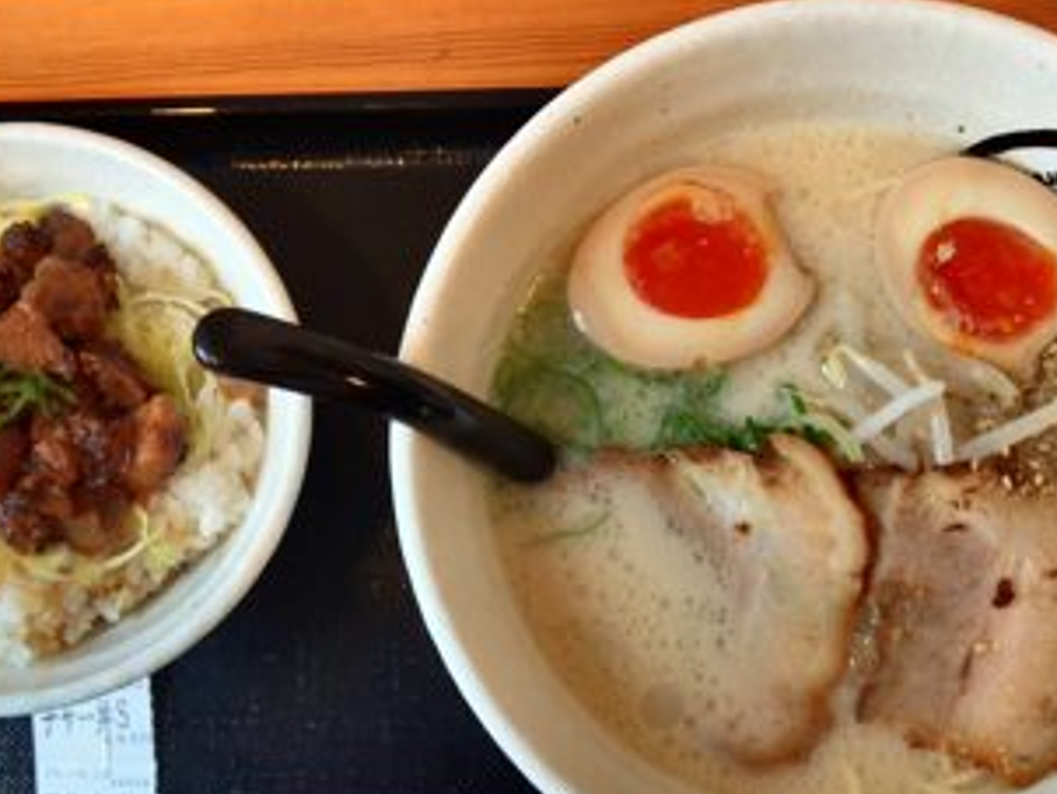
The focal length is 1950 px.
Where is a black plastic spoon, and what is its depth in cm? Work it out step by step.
Pixel: (369, 386)
Edge pixels: (194, 327), (554, 459)
Apparent size = √((554 - 194)² + (459 - 327)²) = 383 px
Physical size ≈ 7.6 cm
Distance from the camera = focal length × physical size / apparent size = 1950 × 7.6 / 383 = 38.7 cm
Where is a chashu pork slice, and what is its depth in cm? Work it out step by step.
Pixel: (771, 585)
Edge pixels: (757, 452), (789, 760)
Apparent size = √((789 - 757)² + (760 - 452)²) = 310 px
Physical size ≈ 6.8 cm
Distance from the camera = focal length × physical size / apparent size = 1950 × 6.8 / 310 = 42.8 cm
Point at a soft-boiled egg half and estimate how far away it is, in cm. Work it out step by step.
Pixel: (687, 271)
Edge pixels: (572, 299), (785, 250)
Apparent size = √((785 - 572)² + (299 - 250)²) = 219 px
Physical size ≈ 5.0 cm
Distance from the camera = focal length × physical size / apparent size = 1950 × 5.0 / 219 = 44.5 cm
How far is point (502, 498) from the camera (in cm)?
44.4
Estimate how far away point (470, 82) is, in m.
0.508
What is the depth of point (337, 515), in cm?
48.1
